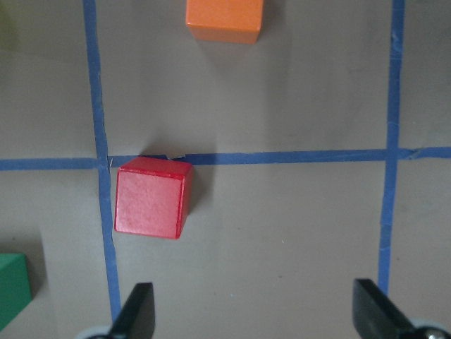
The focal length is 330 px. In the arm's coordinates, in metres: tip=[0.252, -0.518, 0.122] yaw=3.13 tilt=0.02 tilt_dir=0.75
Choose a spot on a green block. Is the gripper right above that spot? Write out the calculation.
Green block: pixel (15, 285)
Going straight down, the gripper lands at: (243, 216)
Gap right in the picture ≈ -0.197 m
Gap up in the picture ≈ -0.053 m
Picture right, in the arm's axes = (cos(yaw), sin(yaw)) = (cos(3.13), sin(3.13)) = (-1.000, 0.012)
Picture up, in the arm's axes = (-sin(yaw), cos(yaw)) = (-0.012, -1.000)
Move = gap right * picture right + gap up * picture up = -0.197 * (-1.000, 0.012) + (-0.053) * (-0.012, -1.000) = (0.198, 0.051) m
New position = tip + move = (0.252, -0.518) + (0.198, 0.051) = (0.450, -0.467) m
Length of the move = sqrt(0.198^2 + 0.051^2) = 0.204 m
Lined up (within 0.02 m)? 0.204 >= 0.02, so no
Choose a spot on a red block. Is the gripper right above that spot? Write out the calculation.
Red block: pixel (153, 186)
Going straight down, the gripper lands at: (243, 216)
Gap right in the picture ≈ -0.064 m
Gap up in the picture ≈ 0.037 m
Picture right, in the arm's axes = (cos(yaw), sin(yaw)) = (cos(3.13), sin(3.13)) = (-1.000, 0.012)
Picture up, in the arm's axes = (-sin(yaw), cos(yaw)) = (-0.012, -1.000)
Move = gap right * picture right + gap up * picture up = -0.064 * (-1.000, 0.012) + 0.037 * (-0.012, -1.000) = (0.064, -0.038) m
New position = tip + move = (0.252, -0.518) + (0.064, -0.038) = (0.316, -0.556) m
Length of the move = sqrt(0.064^2 + (-0.038)^2) = 0.074 m
Lined up (within 0.02 m)? 0.074 >= 0.02, so no
